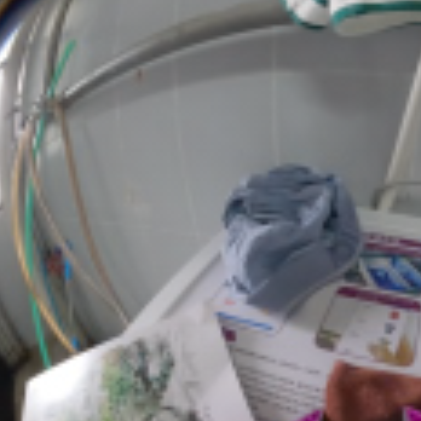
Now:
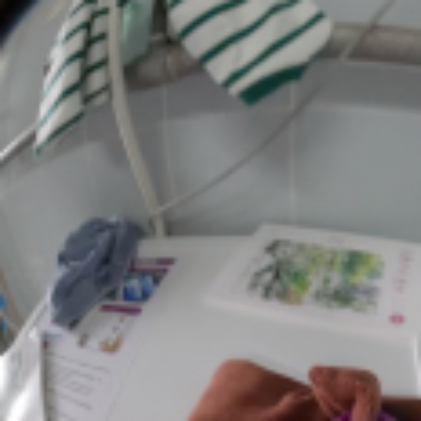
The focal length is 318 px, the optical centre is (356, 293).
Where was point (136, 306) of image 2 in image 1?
[408, 298]
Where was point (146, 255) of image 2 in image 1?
[377, 231]
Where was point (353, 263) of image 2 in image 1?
out of view
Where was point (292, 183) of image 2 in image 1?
out of view
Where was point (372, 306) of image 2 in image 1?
out of view
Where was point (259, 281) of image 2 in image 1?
out of view
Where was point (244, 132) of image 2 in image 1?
out of view
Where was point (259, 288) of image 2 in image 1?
out of view
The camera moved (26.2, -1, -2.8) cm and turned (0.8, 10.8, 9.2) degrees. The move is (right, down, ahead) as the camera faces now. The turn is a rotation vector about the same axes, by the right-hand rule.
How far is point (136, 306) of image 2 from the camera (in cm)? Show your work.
Same point in image 1: (408, 298)
Lens distortion: too large to triangulate
Depth by eye ~ 31.9 cm
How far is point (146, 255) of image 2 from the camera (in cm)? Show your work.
Same point in image 1: (377, 231)
Lens distortion: too large to triangulate
Depth by eye ~ 40.1 cm
